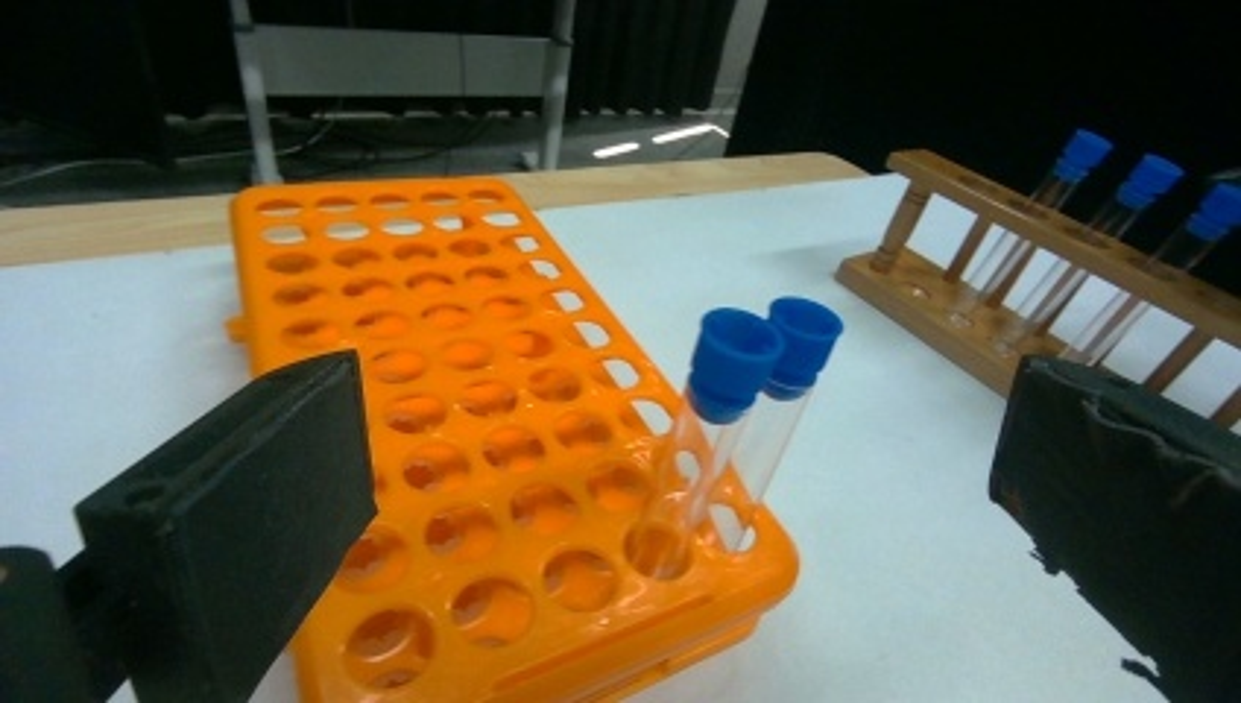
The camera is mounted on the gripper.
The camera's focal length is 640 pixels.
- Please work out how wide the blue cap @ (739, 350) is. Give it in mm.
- 14 millimetres
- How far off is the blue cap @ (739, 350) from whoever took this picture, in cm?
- 12.6 centimetres
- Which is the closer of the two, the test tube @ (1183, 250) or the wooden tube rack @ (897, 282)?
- the test tube
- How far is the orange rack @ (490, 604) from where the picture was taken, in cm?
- 15.1 centimetres
